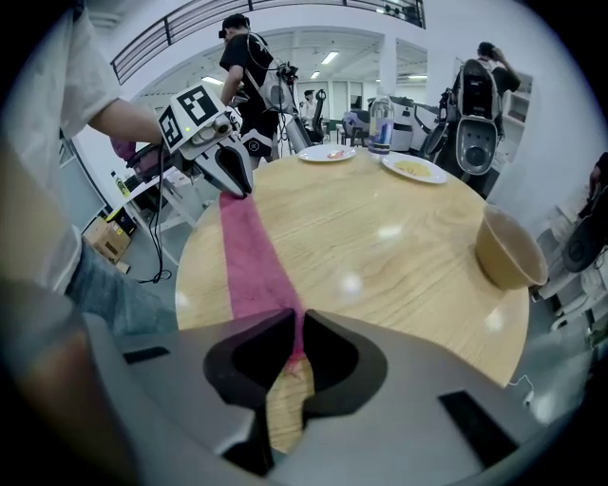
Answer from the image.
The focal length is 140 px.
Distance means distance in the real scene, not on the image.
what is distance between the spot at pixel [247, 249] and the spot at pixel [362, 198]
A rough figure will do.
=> 7 in
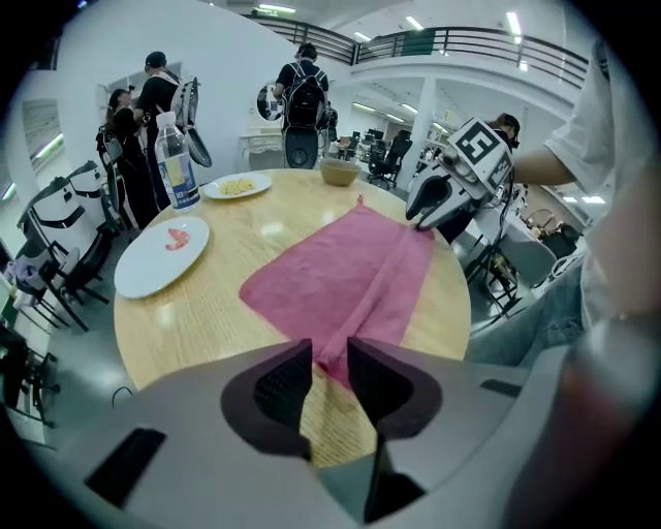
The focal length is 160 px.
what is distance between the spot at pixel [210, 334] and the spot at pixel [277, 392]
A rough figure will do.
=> 4 in
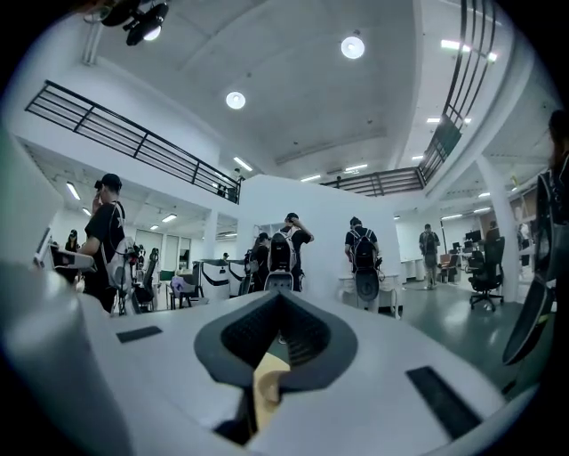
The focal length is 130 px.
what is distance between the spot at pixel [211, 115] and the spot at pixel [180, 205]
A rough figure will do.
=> 114 in
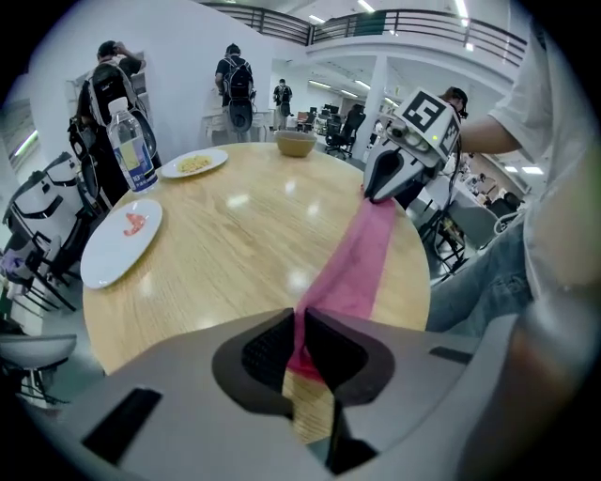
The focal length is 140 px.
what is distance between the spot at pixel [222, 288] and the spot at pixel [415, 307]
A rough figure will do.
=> 8 in
